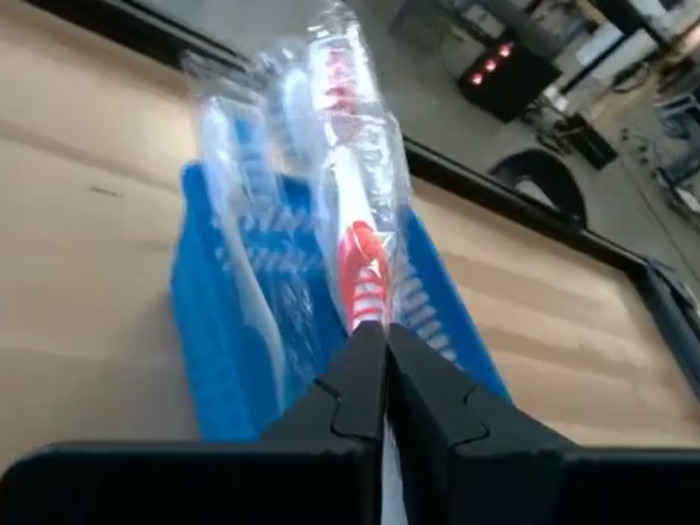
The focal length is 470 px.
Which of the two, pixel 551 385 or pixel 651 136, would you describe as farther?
pixel 651 136

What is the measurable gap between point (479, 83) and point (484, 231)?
10.416ft

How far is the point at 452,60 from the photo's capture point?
345.7 centimetres

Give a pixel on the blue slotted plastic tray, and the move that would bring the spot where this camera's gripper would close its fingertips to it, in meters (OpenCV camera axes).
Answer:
(215,366), offset (-0.049, 0.014, 0.040)

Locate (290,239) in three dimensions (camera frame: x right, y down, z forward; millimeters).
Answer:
(-21, -8, 164)

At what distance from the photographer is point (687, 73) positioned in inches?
155.47

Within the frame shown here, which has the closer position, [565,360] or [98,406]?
[98,406]

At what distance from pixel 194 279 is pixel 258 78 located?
78 mm

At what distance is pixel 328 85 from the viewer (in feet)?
0.536

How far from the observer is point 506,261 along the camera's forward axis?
39.3 cm

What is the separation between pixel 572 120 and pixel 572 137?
131 millimetres

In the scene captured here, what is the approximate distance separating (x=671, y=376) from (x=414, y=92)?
2434mm

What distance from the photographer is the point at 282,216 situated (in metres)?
0.163

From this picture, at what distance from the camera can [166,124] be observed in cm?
24.0

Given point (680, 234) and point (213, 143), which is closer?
point (213, 143)

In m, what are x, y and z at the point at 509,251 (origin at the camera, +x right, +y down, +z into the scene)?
(0.135, -0.009, 0.407)

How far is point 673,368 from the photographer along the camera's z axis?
19.60 inches

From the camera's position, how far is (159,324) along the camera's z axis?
182 millimetres
